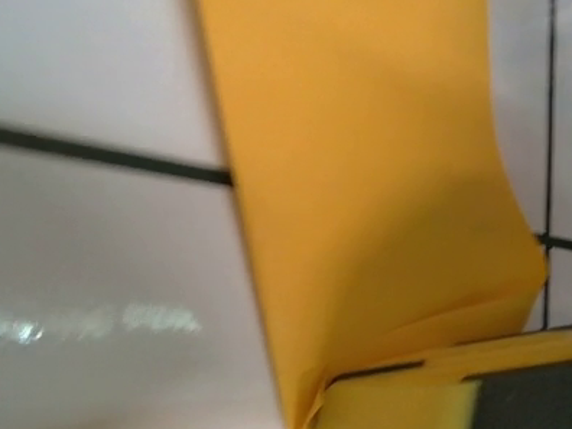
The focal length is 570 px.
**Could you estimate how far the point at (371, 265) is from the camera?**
roughly 14.0 cm

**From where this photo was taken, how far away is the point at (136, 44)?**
roughly 11.3 cm

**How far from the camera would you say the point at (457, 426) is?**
roughly 9.5 cm

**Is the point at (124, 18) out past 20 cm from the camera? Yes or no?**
no

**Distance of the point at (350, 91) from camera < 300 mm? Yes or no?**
yes

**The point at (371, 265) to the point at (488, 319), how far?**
roughly 4.4 cm

